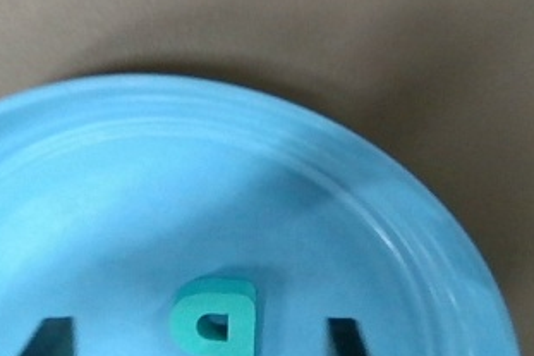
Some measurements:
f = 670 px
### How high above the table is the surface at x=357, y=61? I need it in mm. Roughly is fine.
0

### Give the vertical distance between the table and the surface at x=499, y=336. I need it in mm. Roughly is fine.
20

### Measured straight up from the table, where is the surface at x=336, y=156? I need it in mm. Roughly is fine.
16

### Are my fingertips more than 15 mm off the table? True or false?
True.

